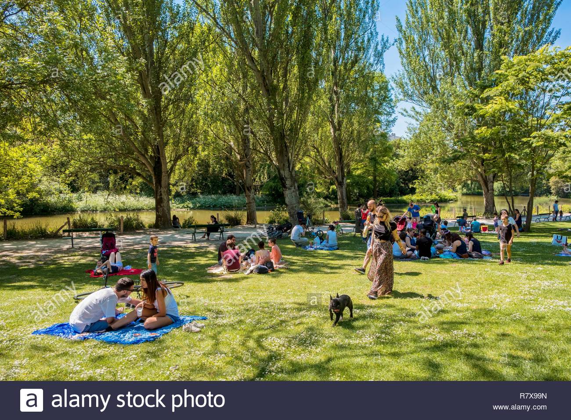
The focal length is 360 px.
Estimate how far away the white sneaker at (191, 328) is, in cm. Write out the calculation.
Edges: (182, 326), (200, 329)
True size across the view ≈ 27.9 cm
Apparent size = √((200 - 182)² + (329 - 326)²) = 18 px
Distance = focal length × true size / apparent size = 360 × 27.9 / 18 = 558.0 cm
